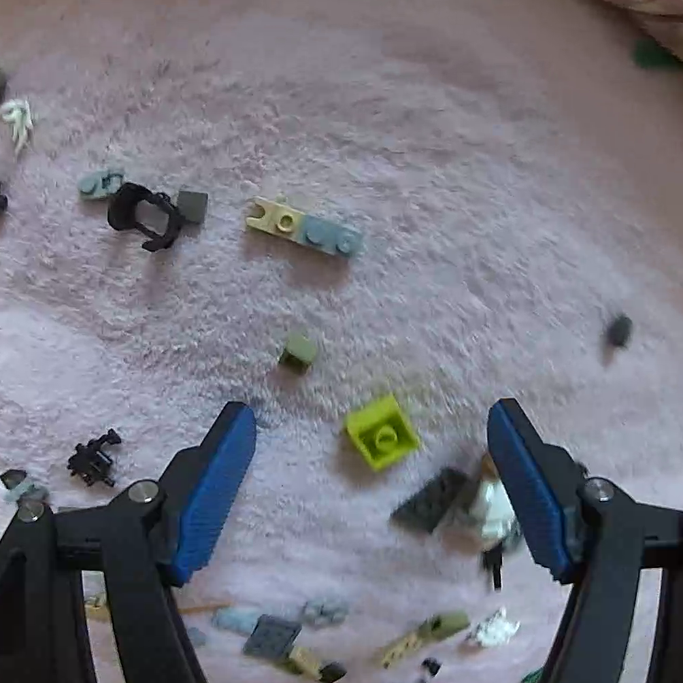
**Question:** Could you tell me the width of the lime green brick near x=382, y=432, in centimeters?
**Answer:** 1.8 centimeters

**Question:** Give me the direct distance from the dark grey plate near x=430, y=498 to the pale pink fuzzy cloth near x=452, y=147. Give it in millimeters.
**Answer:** 107 millimeters

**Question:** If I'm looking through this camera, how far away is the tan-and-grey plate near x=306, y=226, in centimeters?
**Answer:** 10.3 centimeters

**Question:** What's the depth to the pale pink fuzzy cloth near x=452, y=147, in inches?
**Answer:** 4.3 inches

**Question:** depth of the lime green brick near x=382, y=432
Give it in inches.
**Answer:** 4.5 inches

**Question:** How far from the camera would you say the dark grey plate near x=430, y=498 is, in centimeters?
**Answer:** 12.3 centimeters

